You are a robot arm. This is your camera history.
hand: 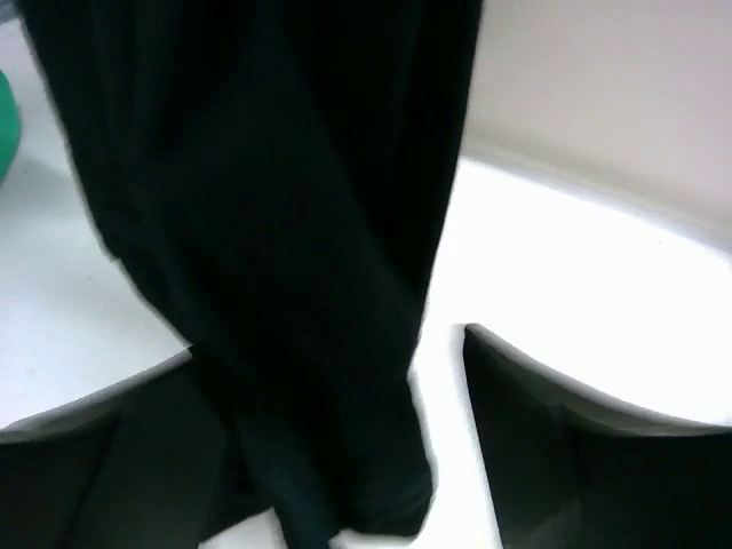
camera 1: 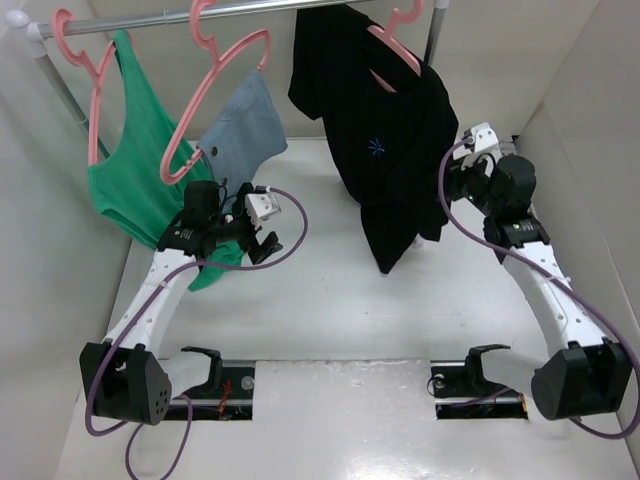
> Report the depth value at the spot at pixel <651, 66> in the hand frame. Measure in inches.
around 15.9 inches
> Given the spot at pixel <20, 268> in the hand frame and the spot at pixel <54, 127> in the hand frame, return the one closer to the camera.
the spot at pixel <20, 268> in the hand frame
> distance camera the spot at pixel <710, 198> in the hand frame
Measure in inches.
around 19.0 inches
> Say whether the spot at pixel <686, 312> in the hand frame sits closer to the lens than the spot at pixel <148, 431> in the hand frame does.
no
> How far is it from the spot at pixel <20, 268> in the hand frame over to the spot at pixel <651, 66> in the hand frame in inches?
around 25.7 inches
